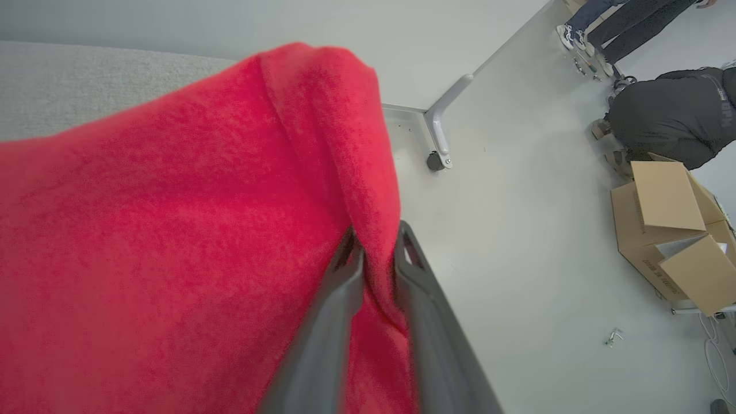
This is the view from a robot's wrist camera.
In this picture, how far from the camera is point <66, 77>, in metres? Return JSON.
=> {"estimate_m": 0.189}
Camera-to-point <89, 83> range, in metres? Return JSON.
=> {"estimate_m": 0.195}
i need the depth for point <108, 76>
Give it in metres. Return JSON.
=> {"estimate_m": 0.203}
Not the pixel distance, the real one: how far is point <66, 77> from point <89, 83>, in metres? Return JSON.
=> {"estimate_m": 0.014}
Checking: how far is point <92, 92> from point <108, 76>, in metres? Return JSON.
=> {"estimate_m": 0.019}
